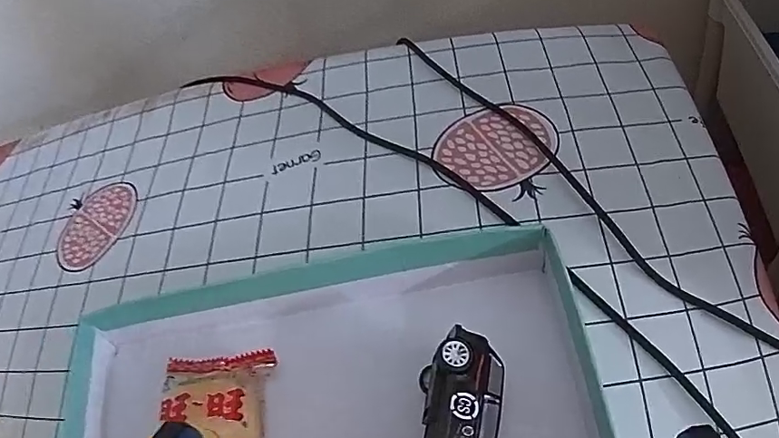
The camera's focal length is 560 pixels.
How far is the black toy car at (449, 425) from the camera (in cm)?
20.2
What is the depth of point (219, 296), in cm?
24.5
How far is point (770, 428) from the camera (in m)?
0.197
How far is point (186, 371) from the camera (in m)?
0.233
